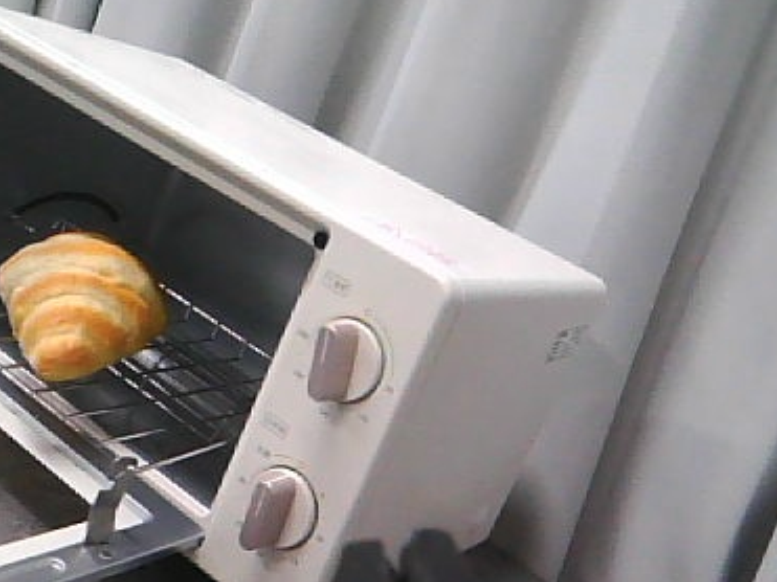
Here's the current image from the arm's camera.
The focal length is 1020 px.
- What's the bread's width?
(1) 34 mm (2) 71 mm
- 2
- What's the camera depth reading for the bread?
(1) 1005 mm (2) 235 mm (3) 2078 mm (4) 486 mm
- 4
